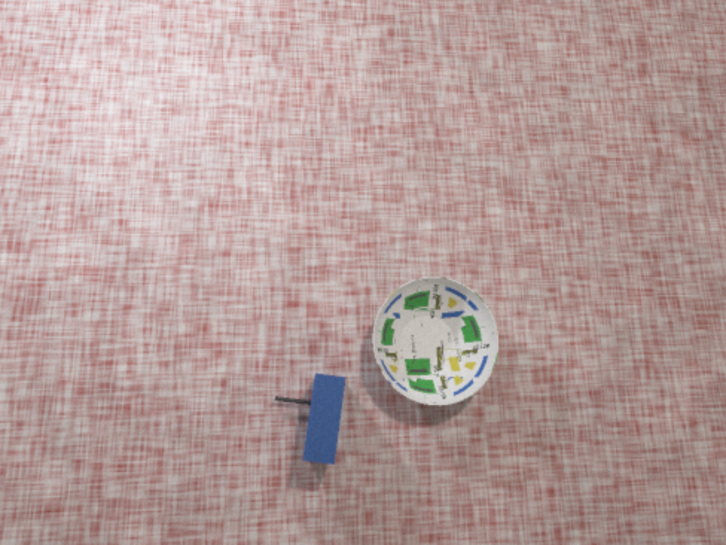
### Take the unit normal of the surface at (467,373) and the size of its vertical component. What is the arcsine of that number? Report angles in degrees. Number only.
36

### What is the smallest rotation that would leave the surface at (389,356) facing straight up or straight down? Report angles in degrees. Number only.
52

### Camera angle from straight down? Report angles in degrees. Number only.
12

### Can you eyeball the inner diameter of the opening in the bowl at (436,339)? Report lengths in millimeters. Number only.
139

